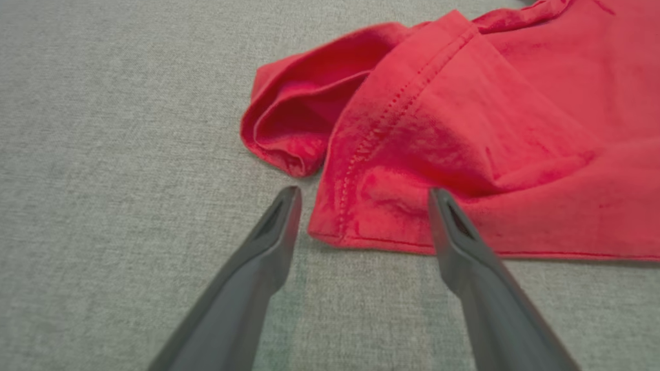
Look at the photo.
Query: distance from camera to point 42,245?
Result: 0.120 metres
Query: i need the depth for point 578,15
Result: 0.202 metres
Query: Give me the depth of point 301,344.
Result: 0.104 metres
Query: point 212,111 vs point 278,49, which is further away
Result: point 278,49
